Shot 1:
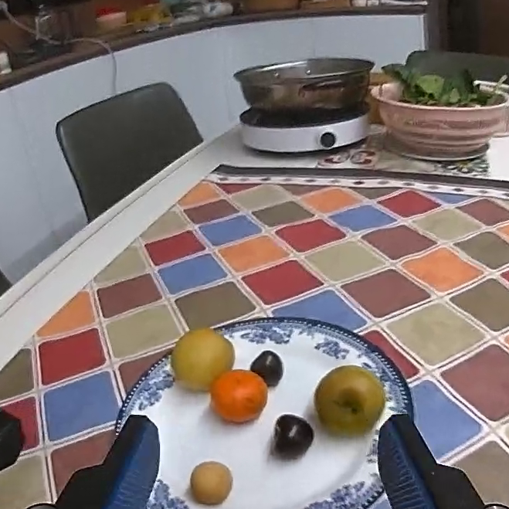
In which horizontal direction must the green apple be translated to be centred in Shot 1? Left.
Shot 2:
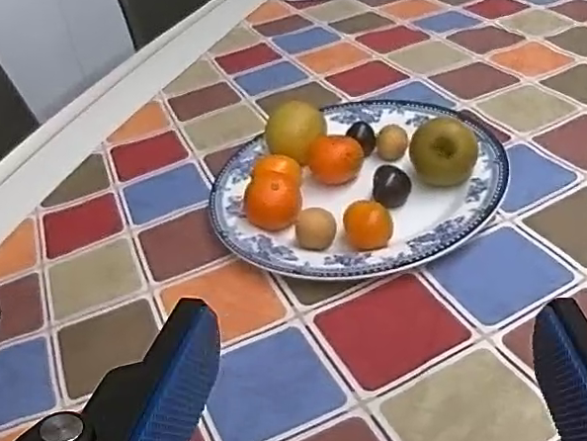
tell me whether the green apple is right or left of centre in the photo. Right.
